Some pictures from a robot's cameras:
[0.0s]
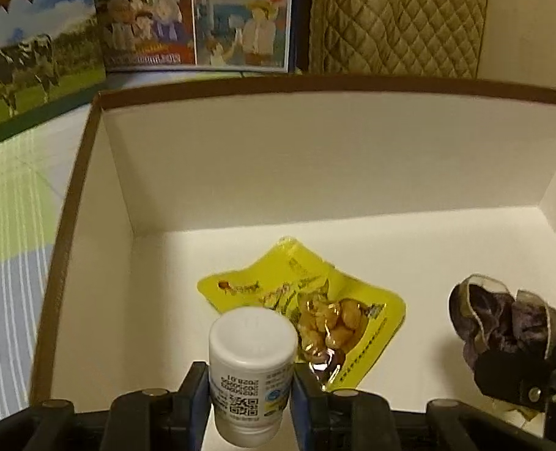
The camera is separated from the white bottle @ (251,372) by 0.121m.
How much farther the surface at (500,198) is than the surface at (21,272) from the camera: 0.057m.
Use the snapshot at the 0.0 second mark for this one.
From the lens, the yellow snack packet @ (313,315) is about 0.254m away.
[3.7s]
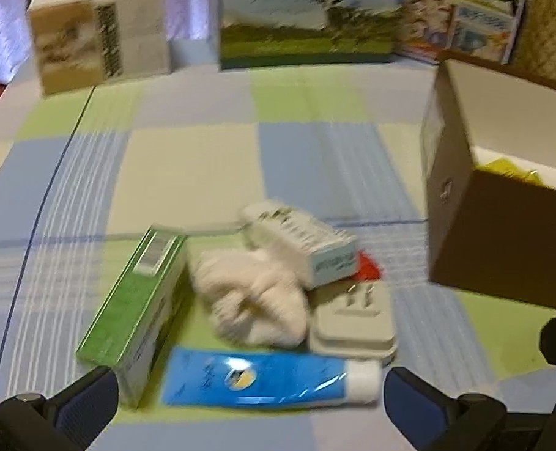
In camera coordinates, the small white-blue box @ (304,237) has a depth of 0.307m.
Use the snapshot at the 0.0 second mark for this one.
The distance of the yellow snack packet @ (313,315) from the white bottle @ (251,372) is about 0.137m.
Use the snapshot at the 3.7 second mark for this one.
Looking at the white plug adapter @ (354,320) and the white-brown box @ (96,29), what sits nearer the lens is the white plug adapter.
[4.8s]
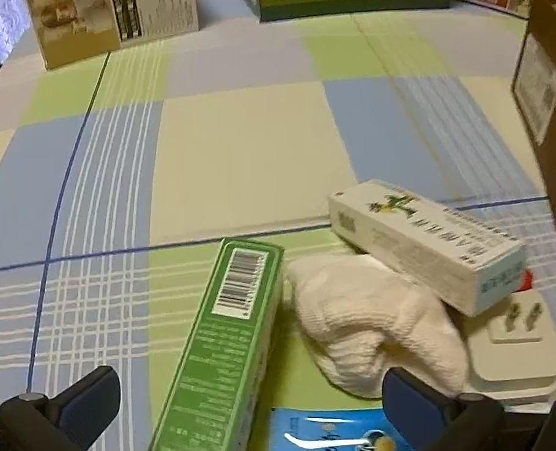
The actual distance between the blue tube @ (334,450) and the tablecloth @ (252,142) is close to 0.236m.
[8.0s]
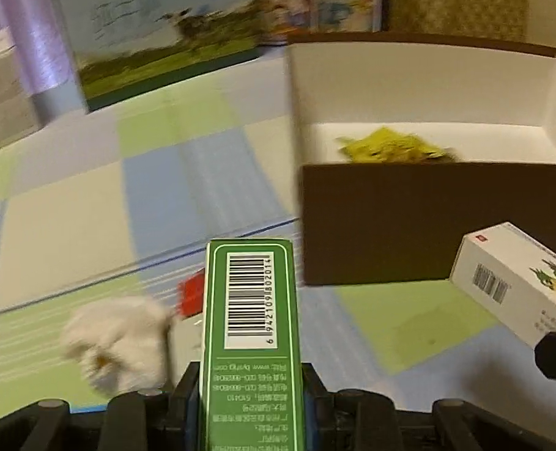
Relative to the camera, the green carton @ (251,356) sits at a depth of 0.129m.
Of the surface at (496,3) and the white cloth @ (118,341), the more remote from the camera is the surface at (496,3).
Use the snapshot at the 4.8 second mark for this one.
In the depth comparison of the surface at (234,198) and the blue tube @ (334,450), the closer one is the blue tube @ (334,450).
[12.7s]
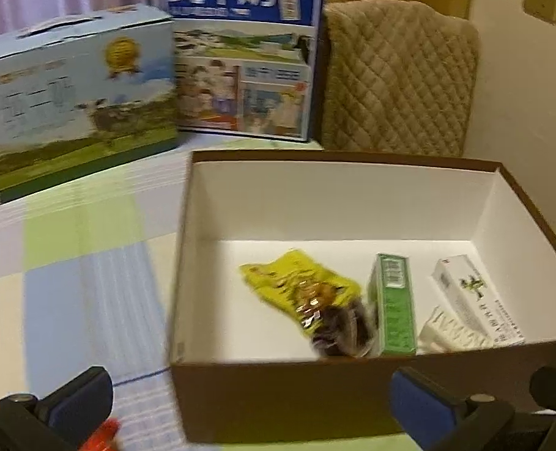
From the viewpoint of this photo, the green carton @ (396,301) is 0.382m away.
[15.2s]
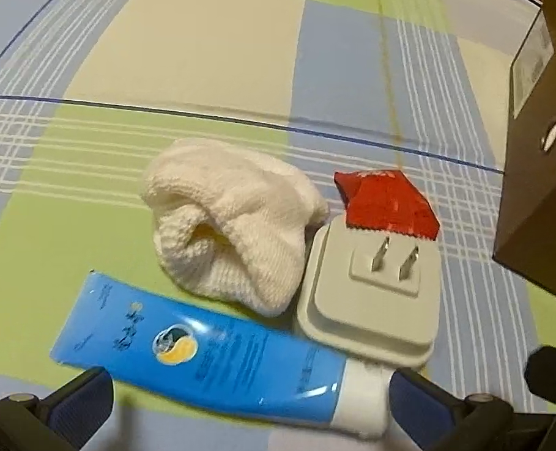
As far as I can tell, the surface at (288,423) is 0.174m from the camera.
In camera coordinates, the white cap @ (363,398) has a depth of 0.157m.
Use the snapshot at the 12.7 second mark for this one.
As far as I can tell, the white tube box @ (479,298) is 0.430m from the camera.
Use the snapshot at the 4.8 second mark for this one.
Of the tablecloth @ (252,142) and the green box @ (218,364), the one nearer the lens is the green box.
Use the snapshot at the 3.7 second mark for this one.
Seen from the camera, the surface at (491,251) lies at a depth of 0.328m.
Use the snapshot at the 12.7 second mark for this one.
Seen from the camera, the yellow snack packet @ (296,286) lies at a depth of 0.443m.
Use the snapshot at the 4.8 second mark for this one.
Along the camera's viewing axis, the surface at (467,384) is 0.200m out.
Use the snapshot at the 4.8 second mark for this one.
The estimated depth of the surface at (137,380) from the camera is 0.222m.
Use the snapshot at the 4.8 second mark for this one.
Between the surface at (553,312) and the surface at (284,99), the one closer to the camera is the surface at (553,312).
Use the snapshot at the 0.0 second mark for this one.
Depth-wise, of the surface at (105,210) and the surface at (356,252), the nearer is the surface at (105,210).
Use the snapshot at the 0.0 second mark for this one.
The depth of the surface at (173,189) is 0.287m.
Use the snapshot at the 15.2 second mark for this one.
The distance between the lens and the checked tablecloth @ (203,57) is 0.301m.
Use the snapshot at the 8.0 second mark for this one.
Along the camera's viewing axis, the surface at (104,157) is 0.510m out.
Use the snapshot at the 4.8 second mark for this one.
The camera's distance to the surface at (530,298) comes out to 0.219m.
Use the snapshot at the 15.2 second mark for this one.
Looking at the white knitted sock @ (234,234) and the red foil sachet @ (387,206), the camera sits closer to the white knitted sock.
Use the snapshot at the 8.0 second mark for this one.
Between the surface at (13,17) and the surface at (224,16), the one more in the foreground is the surface at (224,16).
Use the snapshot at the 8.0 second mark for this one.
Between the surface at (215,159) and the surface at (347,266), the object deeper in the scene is the surface at (215,159).
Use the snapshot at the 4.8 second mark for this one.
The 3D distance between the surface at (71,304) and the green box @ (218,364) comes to 0.132m.
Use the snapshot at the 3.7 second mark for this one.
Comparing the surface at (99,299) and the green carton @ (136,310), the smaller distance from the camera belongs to the green carton @ (136,310).
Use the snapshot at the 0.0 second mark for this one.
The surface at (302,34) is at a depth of 0.565m.
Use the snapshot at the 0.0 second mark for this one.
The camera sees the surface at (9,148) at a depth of 0.382m.
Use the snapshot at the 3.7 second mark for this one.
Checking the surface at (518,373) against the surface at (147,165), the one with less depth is the surface at (518,373).
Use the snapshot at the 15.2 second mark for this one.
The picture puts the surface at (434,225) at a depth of 0.208m.
